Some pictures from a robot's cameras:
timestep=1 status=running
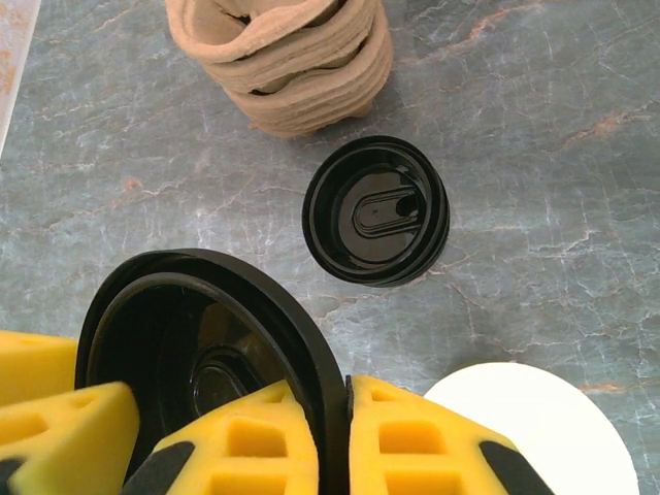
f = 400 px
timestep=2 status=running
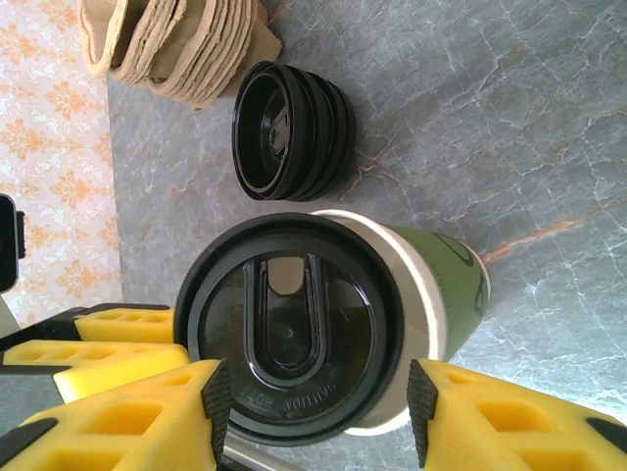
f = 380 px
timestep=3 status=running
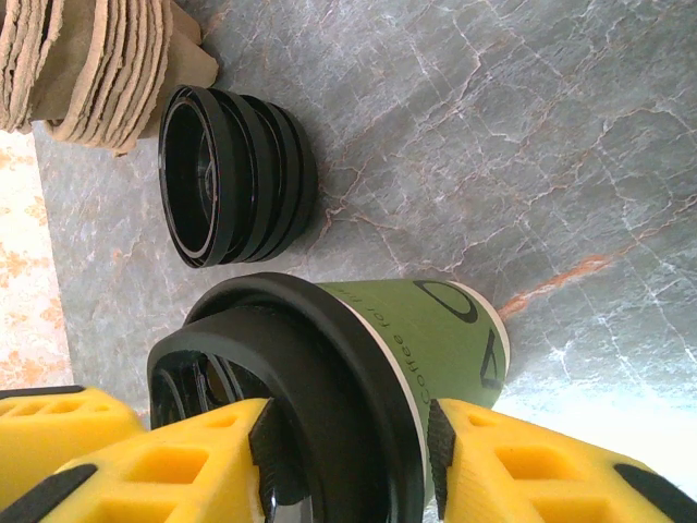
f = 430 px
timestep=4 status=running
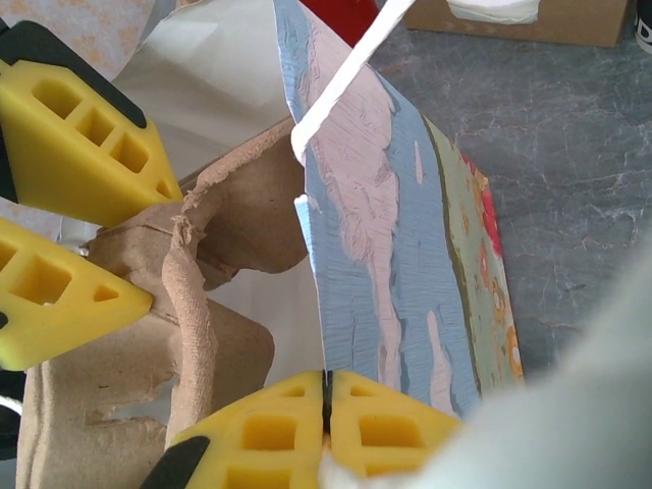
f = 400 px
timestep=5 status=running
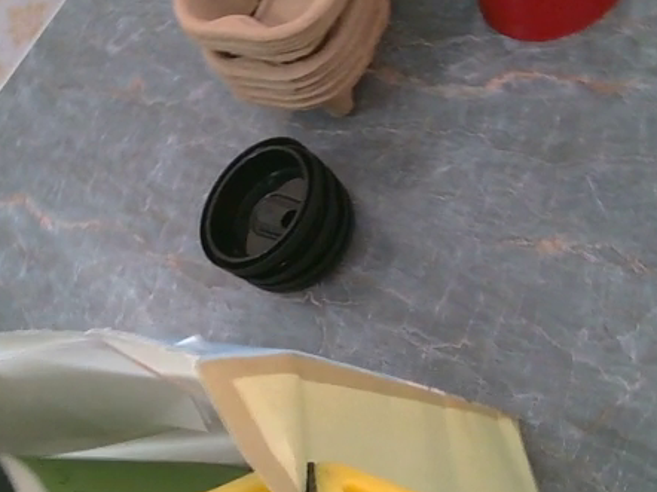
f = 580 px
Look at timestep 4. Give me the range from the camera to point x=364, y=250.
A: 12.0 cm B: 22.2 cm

A

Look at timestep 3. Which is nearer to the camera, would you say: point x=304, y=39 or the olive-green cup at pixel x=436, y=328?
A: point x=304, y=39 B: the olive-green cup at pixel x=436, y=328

B

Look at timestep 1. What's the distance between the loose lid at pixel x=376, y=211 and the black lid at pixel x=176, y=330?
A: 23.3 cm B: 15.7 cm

B

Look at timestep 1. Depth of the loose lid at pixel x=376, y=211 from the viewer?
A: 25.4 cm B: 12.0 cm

A

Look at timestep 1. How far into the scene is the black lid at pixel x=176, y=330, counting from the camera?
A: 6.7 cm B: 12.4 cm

B

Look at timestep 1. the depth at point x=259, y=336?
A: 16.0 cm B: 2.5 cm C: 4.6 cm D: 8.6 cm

D

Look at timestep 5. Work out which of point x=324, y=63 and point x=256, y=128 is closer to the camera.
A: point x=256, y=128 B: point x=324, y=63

B

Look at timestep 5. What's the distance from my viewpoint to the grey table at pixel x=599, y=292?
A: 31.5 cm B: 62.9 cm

A

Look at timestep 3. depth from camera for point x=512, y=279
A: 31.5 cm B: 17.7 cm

B

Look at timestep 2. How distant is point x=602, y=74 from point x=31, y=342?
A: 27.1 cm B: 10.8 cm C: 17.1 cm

A

